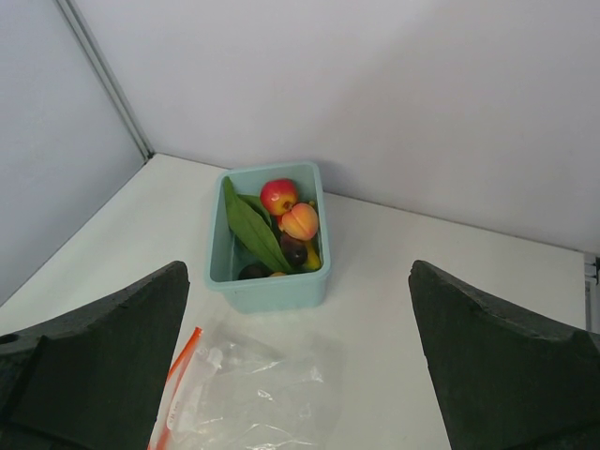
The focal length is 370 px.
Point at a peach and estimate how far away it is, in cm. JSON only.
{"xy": [298, 222], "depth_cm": 72.3}
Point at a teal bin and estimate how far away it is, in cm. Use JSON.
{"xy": [303, 290], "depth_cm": 63.2}
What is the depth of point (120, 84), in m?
0.943
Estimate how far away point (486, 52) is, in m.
0.540
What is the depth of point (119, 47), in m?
0.844
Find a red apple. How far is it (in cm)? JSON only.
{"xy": [277, 194], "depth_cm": 74.1}
